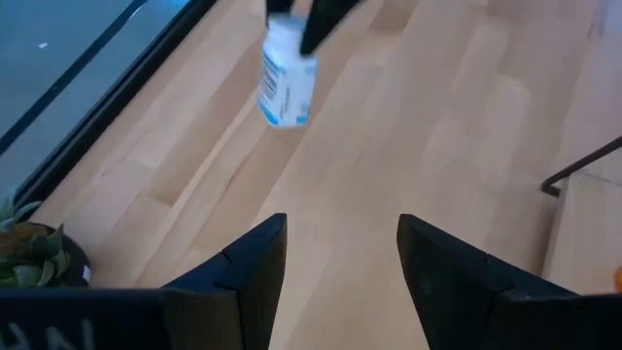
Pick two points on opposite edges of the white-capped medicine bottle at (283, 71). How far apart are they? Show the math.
True size ≈ 4.5 cm
Edge pixels: (261, 69), (314, 74)
Size in the image = √((314 - 261)² + (74 - 69)²) = 53 px
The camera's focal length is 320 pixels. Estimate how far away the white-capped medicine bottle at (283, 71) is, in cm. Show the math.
Depth = focal length × true size / size in the image = 320 × 4.5 / 53 = 27.2 cm
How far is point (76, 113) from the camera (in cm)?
159.7
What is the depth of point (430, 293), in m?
0.082
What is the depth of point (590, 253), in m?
0.284
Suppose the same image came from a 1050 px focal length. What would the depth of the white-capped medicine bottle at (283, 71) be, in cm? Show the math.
Depth = focal length × true size / size in the image = 1050 × 4.5 / 53 = 89.2 cm
